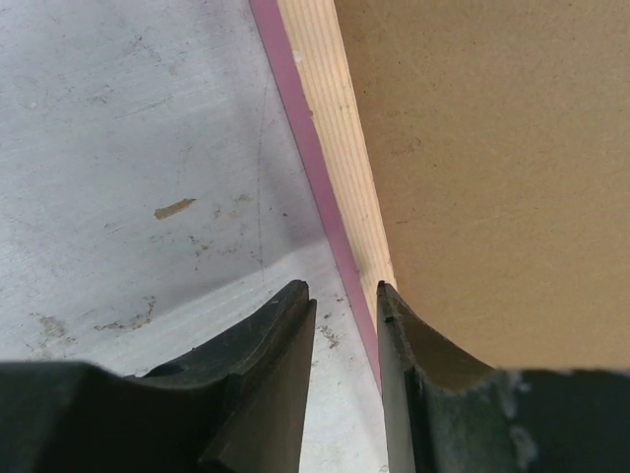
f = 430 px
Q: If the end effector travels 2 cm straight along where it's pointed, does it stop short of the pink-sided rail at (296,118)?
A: Yes
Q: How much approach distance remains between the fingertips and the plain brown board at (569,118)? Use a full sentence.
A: Along the gripper's pointing direction, the plain brown board at (569,118) lies ahead of the fingertips by 6 cm.
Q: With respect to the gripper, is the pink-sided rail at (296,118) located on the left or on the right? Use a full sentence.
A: Measured against the claw, the pink-sided rail at (296,118) lies left.
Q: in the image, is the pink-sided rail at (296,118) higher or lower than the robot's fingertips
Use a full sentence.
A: In the image, the pink-sided rail at (296,118) appears higher than the robot's fingertips.
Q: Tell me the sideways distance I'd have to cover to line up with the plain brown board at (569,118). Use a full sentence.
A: Measured left/right from the fingertips, the plain brown board at (569,118) sits 9 cm to the right.
